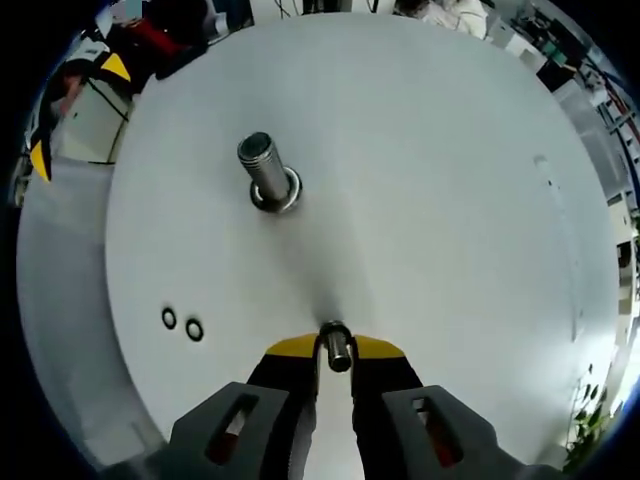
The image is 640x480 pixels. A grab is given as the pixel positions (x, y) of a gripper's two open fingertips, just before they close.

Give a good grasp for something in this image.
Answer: [[239, 192], [299, 160]]

